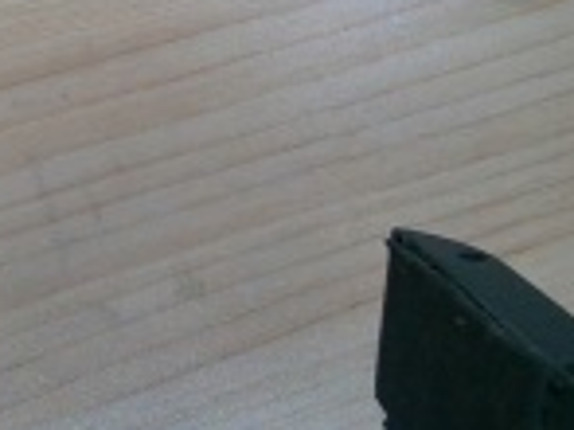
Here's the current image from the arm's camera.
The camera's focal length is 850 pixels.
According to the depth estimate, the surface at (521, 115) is 19.1 cm from the camera.
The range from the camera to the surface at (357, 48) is 19.7 cm.
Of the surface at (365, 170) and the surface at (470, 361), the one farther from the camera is the surface at (365, 170).
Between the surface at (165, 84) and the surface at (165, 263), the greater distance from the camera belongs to the surface at (165, 84).
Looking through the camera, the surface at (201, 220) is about 16.6 cm away.
